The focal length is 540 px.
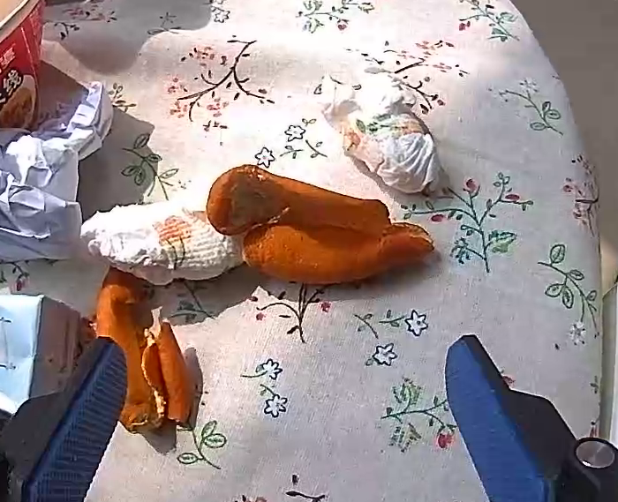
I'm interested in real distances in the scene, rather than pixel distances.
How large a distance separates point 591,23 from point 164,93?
1.950 ft

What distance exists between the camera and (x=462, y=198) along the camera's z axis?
9.17 inches

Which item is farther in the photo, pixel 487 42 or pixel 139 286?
pixel 487 42

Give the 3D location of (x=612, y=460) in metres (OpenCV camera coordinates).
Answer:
(0.050, 0.035, 0.075)

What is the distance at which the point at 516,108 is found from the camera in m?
0.25

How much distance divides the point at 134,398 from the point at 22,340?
0.05m

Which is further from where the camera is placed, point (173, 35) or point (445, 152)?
point (173, 35)

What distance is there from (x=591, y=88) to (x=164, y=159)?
529 mm

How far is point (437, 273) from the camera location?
222 mm

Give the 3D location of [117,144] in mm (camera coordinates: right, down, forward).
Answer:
(-95, -52, 256)

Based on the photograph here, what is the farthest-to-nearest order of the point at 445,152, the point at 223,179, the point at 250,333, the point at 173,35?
the point at 173,35, the point at 445,152, the point at 250,333, the point at 223,179

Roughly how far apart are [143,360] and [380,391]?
0.301 feet

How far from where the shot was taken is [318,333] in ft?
0.71

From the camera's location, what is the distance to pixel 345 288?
0.22 meters

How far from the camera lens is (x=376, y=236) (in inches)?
8.37

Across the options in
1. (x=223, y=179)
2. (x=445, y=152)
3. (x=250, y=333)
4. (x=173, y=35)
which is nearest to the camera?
(x=223, y=179)

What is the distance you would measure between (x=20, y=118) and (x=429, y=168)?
0.676ft

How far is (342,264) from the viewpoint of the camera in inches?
8.34

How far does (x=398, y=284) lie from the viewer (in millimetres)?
222

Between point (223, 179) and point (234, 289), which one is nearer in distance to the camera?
point (223, 179)

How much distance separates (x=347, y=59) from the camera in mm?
256

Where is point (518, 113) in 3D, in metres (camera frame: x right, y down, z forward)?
(0.102, -0.065, 0.245)

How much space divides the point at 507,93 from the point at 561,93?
0.03 meters
